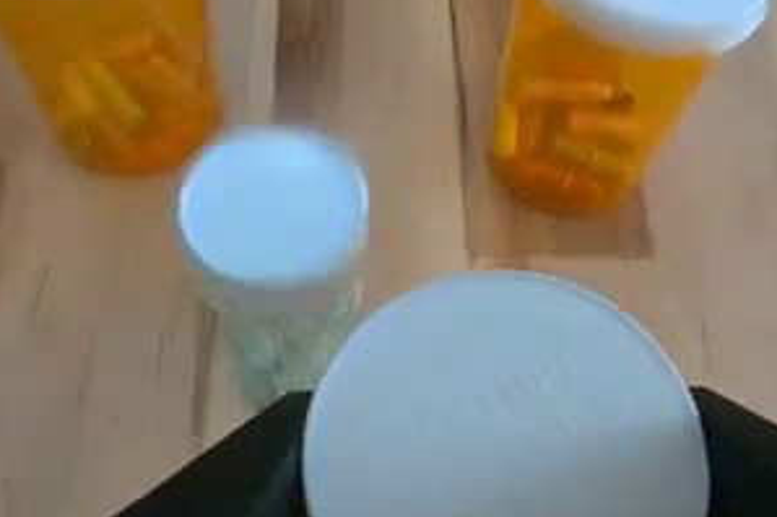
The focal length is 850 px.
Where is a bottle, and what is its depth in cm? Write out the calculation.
Position in the image: (274, 198)
Opposite edges: (191, 266), (357, 266)
Size in pixels = 357 − 191 = 166 px
Actual size ≈ 2.2 cm
Depth = focal length × actual size ÷ size in pixels = 850 × 2.2 ÷ 166 = 11.3 cm
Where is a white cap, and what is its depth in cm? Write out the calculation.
Position in the image: (505, 474)
Opposite edges: (305, 475), (708, 475)
Size in pixels = 708 − 305 = 403 px
Actual size ≈ 4.3 cm
Depth = focal length × actual size ÷ size in pixels = 850 × 4.3 ÷ 403 = 9.1 cm
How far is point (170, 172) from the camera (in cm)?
19.1
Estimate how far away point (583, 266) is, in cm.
19.2
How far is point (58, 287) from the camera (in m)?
0.176
